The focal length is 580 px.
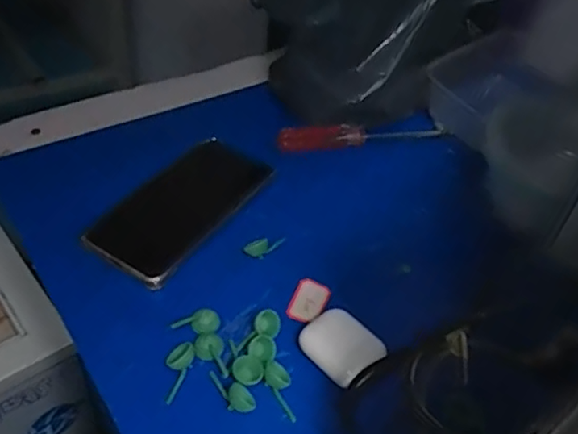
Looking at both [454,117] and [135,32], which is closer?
[454,117]

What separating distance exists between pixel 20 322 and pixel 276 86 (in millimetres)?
342

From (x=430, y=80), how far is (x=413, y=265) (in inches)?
8.46

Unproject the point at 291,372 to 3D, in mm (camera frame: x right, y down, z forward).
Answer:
(2, 102, 385)

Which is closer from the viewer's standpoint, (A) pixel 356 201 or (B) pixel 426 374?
(B) pixel 426 374

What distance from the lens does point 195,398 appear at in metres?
0.36

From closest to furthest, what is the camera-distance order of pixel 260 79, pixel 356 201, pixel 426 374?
pixel 426 374 → pixel 356 201 → pixel 260 79

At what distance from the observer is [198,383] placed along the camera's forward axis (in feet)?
1.21

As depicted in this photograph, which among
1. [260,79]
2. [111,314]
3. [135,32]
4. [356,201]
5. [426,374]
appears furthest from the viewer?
[135,32]

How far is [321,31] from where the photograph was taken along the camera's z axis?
506 mm

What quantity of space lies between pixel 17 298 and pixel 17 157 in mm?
147

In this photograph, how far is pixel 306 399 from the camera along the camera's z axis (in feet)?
1.21

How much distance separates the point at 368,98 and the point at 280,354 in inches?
10.50

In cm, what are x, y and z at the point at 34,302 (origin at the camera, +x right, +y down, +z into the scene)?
(-24.5, 8.3, 56.2)

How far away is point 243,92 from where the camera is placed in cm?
62.4

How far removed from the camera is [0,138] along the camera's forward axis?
0.53 meters

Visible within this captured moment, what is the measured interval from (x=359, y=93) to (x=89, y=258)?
0.925 feet

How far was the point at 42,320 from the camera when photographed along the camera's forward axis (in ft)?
1.83

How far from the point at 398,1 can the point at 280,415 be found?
36.7cm

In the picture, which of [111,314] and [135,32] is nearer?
[111,314]

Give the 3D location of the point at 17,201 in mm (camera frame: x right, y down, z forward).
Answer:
(-228, -13, 490)

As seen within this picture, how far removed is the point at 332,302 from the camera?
1.401 feet

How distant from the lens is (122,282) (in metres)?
0.42
